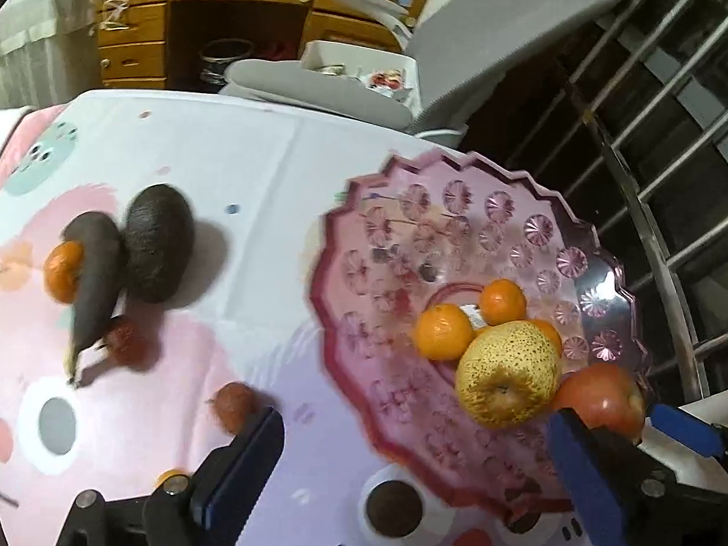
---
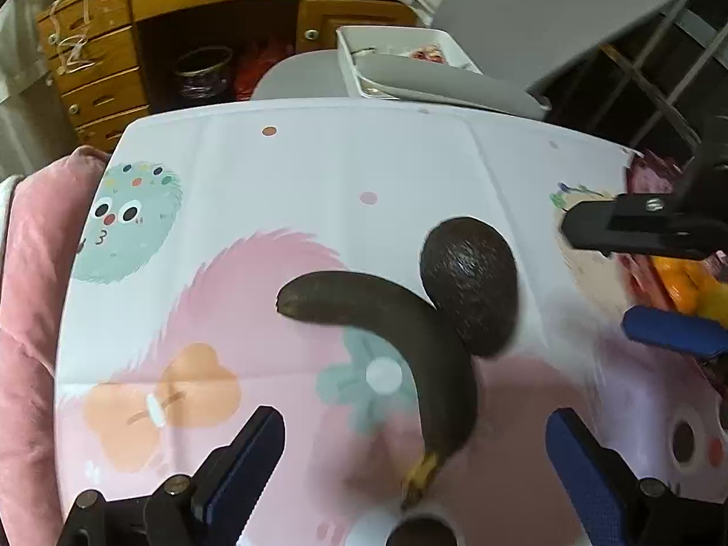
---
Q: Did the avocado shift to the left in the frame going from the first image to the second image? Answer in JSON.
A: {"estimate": "no"}
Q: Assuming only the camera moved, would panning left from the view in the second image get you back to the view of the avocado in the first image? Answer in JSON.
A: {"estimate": "no"}
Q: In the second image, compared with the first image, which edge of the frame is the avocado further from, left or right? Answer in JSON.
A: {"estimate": "left"}
